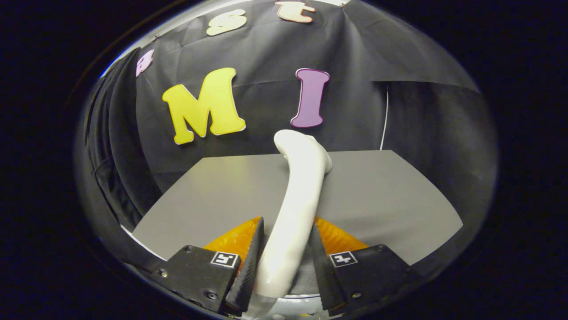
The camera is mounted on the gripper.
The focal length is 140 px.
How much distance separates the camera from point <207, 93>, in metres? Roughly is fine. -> 0.44
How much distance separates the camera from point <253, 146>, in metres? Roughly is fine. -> 0.59
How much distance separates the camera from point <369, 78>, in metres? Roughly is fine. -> 0.40
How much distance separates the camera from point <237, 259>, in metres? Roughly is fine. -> 0.06
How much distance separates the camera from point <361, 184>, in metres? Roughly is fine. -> 0.17
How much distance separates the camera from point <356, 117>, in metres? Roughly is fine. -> 0.52
